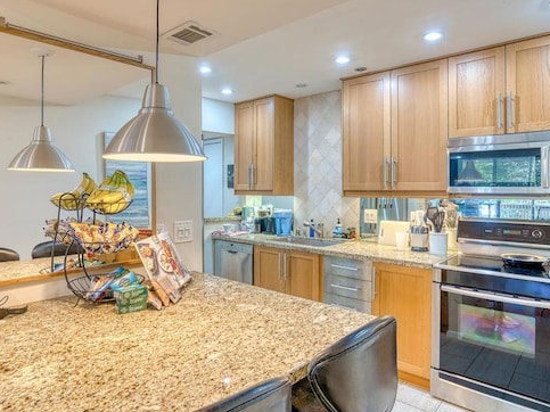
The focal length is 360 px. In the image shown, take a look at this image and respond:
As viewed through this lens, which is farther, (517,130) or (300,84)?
(300,84)

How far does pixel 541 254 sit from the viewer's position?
2.31m

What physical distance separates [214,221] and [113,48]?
2576 mm

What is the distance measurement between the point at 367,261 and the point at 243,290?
126 cm

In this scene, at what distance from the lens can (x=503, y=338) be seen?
2152 mm

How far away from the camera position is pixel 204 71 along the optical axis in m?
3.05

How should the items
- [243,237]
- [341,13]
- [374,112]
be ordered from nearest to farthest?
1. [341,13]
2. [374,112]
3. [243,237]

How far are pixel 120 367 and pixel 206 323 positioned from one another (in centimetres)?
36

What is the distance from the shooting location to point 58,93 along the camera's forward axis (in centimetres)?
167

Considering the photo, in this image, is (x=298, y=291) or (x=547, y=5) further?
(x=298, y=291)

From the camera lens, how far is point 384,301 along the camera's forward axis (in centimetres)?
261

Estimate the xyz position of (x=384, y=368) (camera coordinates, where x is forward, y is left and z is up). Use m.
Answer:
(1.08, -0.32, -0.48)

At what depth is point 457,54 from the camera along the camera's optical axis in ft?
8.34

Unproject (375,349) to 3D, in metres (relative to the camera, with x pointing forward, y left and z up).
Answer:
(1.03, -0.28, -0.40)

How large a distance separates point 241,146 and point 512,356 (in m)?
3.05

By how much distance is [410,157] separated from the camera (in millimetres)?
2826

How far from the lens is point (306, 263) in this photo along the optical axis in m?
3.07

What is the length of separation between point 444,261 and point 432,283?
6.9 inches

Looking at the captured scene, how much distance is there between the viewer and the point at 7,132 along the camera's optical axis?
1.52m

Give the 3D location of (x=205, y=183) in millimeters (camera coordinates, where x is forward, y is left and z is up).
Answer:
(4569, 867, 282)

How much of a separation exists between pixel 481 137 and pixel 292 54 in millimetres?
1460

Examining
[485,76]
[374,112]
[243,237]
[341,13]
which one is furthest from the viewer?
[243,237]

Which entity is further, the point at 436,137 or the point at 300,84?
the point at 300,84
